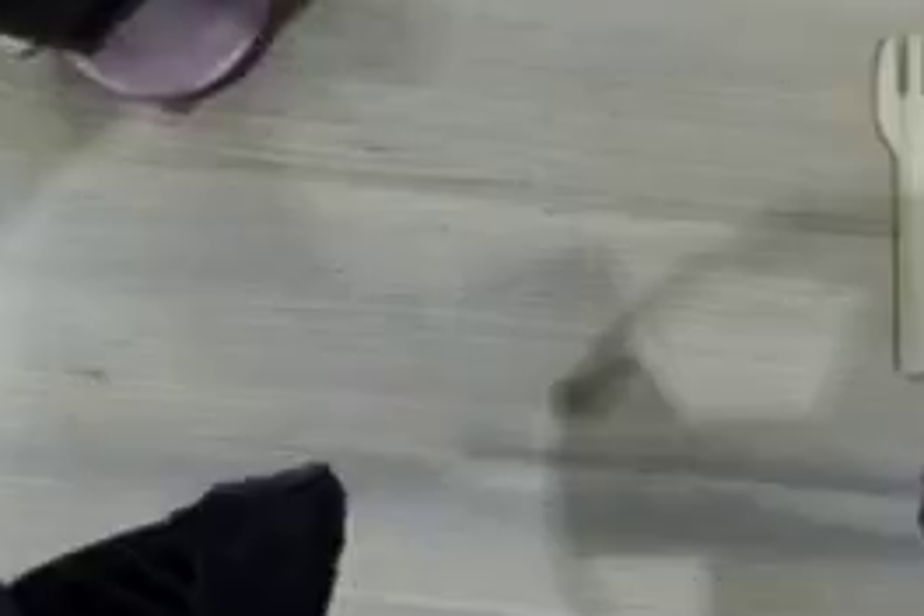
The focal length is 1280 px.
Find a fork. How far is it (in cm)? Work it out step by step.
Pixel: (911, 183)
Endpoints: (913, 36), (913, 376)
Apparent span = 376 − 36 = 340 px
True span ≈ 11.4 cm
Depth = focal length × true span / apparent span = 1280 × 11.4 / 340 = 42.9 cm
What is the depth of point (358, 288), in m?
0.445
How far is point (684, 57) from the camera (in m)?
0.433
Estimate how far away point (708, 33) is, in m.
0.432
